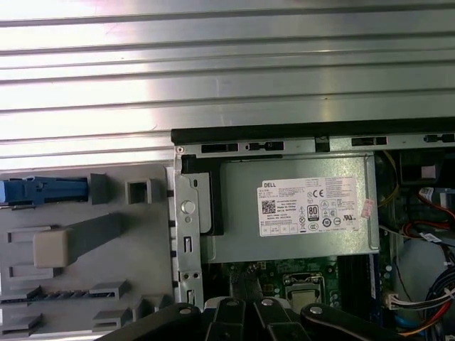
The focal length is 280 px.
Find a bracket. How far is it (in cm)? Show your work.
Position in the image: (43, 190)
Edges: (44, 177), (44, 203)
Apparent size = 203 - 177 = 26 px
Actual size: about 2.4 cm
Distance = focal length * actual size / apparent size = 280 * 2.4 / 26 = 25.8 cm
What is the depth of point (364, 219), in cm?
21.6
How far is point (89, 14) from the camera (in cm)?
37.3
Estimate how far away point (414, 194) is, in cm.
31.6
